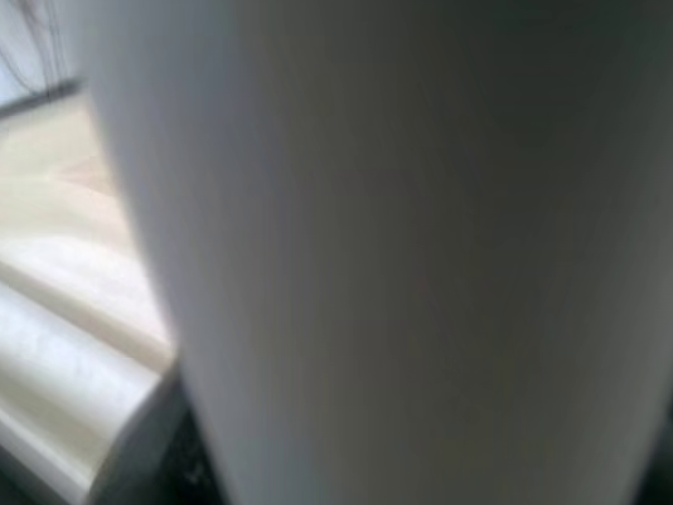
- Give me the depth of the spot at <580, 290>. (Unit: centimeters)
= 5.0
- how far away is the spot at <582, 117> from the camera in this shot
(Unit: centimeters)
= 4.2
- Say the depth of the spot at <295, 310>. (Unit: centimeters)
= 5.1
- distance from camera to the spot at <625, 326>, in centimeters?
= 6.2
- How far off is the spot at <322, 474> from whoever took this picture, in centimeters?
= 6.1
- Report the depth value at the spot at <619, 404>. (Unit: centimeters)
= 6.1
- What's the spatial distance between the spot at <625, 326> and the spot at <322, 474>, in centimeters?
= 4.1
